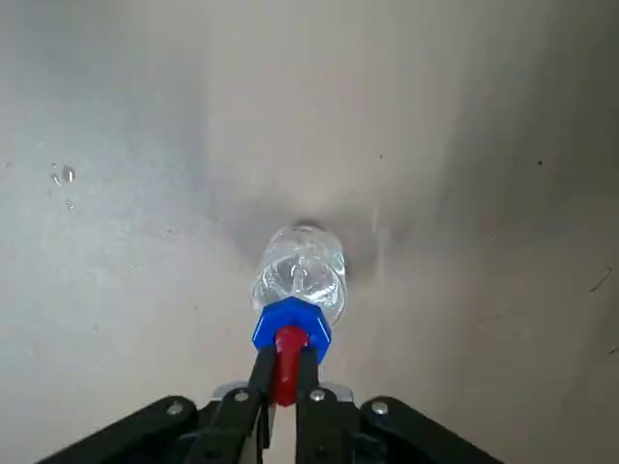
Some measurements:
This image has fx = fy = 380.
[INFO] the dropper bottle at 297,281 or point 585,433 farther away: point 585,433
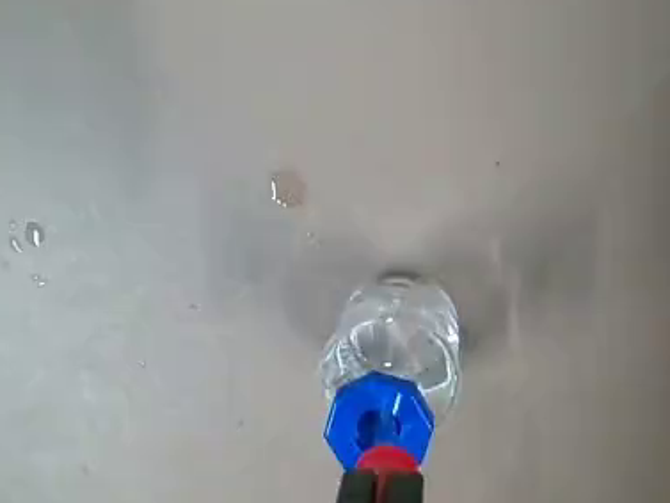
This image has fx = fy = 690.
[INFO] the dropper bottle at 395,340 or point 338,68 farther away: point 338,68
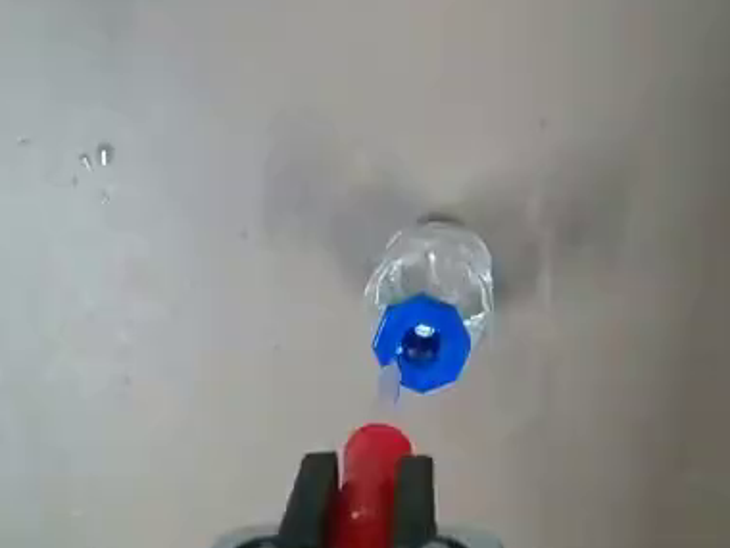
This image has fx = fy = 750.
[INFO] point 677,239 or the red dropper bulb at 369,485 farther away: point 677,239
